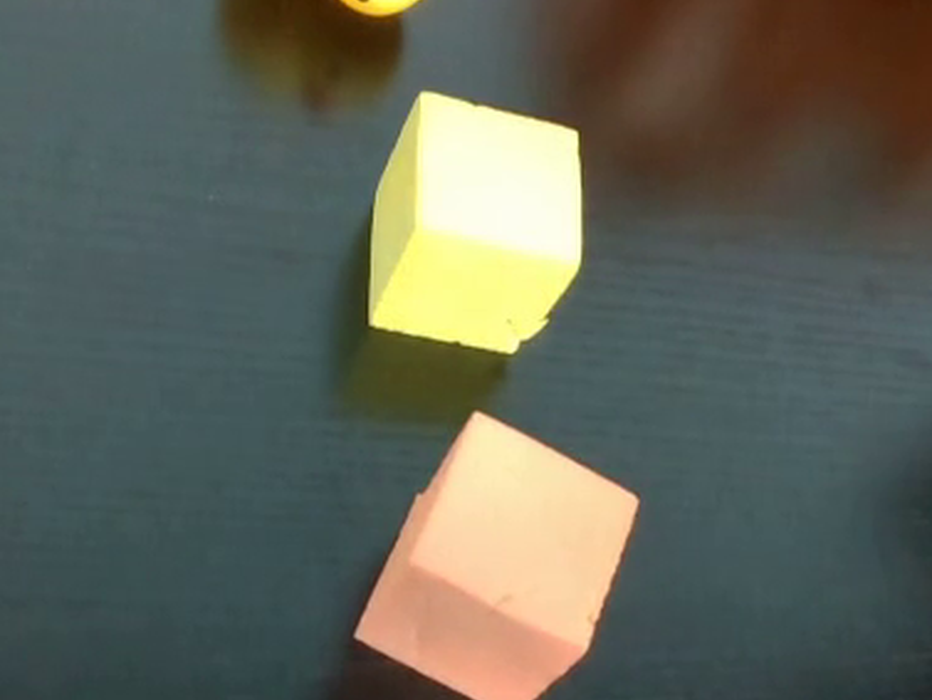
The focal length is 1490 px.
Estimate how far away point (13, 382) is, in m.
0.298
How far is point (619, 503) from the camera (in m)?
0.288
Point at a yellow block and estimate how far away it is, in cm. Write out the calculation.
Position in the image: (475, 248)
Edges: (455, 343), (501, 113)
Size in the image = sqrt((501 - 455)^2 + (343 - 113)^2) = 235 px
Physical size ≈ 5.0 cm
Depth = focal length * physical size / size in the image = 1490 * 5.0 / 235 = 31.7 cm
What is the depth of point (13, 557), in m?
0.282
